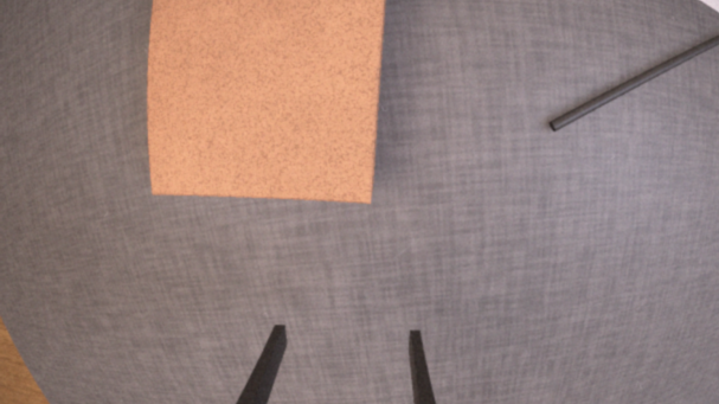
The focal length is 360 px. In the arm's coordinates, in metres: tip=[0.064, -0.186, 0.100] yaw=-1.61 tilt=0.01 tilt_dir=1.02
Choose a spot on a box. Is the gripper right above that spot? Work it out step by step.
Box: at (265, 77)
Where the gripper would land: (357, 271)
Gap right in the picture ≈ -0.032 m
Gap up in the picture ≈ 0.093 m
Picture right, in the arm's axes = (cos(yaw), sin(yaw)) = (cos(-1.61), sin(-1.61)) = (-0.039, -0.999)
Picture up, in the arm's axes = (-sin(yaw), cos(yaw)) = (0.999, -0.039)
Move = gap right * picture right + gap up * picture up = -0.032 * (-0.039, -0.999) + 0.093 * (0.999, -0.039) = (0.094, 0.028) m
Goal = tip + move = (0.064, -0.186) + (0.094, 0.028) = (0.158, -0.158) m
Length of the move = sqrt(0.094^2 + 0.028^2) = 0.098 m
Lined up (within 0.02 m)? 0.098 >= 0.02, so no
